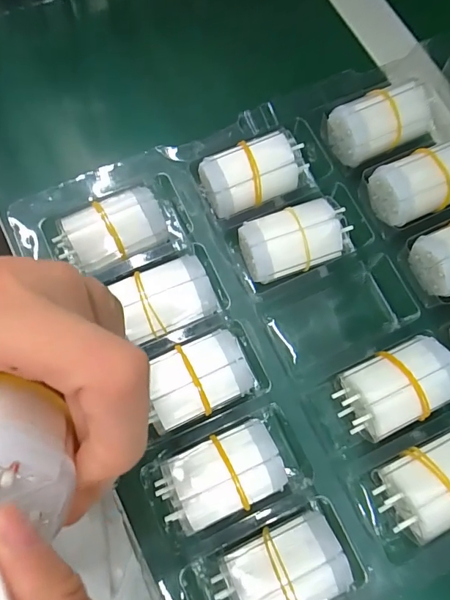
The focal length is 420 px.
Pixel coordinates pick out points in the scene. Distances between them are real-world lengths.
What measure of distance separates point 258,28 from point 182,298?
294 mm

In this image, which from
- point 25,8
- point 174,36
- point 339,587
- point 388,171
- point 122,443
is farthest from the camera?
point 174,36

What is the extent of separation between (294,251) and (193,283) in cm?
6.3

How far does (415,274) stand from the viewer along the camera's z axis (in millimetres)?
277

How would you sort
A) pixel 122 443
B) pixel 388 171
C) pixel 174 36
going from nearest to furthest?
pixel 122 443, pixel 388 171, pixel 174 36

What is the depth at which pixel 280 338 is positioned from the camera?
270 millimetres

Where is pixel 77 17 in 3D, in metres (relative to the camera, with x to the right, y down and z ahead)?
(-0.124, -0.238, 0.359)

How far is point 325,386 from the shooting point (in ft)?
0.85

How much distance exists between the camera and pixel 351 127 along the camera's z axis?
0.893ft

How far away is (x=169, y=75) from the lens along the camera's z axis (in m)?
0.41

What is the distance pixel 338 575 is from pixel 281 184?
0.22 metres

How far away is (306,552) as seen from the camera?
0.20m

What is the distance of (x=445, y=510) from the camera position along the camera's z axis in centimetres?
21.0

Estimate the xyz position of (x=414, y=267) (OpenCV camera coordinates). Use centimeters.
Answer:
(12.2, -2.1, 27.4)

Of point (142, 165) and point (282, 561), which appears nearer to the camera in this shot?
point (282, 561)

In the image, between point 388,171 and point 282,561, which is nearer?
point 282,561

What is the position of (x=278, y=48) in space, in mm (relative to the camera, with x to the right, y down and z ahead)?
(50, -236, 401)

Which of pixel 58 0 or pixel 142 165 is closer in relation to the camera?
pixel 142 165

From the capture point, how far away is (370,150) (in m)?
0.28

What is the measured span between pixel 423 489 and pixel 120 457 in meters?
0.18

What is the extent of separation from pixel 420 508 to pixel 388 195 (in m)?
0.18

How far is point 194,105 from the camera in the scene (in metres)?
0.43

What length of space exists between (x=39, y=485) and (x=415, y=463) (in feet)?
0.64
